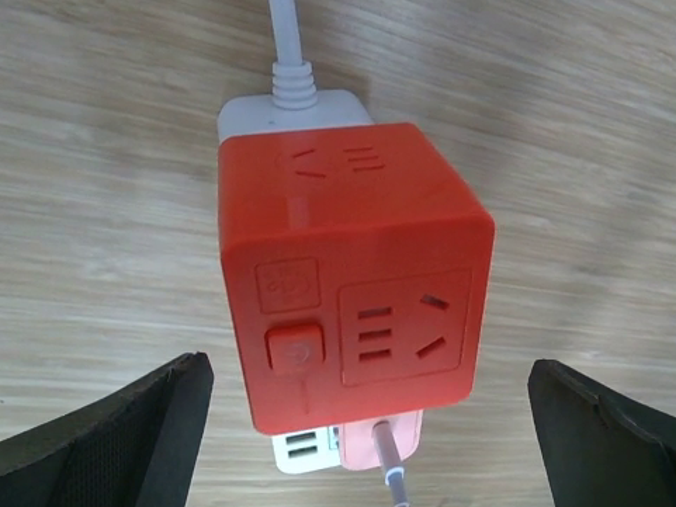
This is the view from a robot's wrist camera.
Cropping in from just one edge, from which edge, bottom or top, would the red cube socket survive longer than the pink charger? bottom
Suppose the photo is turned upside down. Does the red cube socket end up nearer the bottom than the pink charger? yes
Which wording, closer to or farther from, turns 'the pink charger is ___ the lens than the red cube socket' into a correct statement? farther from
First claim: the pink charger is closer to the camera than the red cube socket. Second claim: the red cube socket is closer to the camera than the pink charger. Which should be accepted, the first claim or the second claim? the second claim
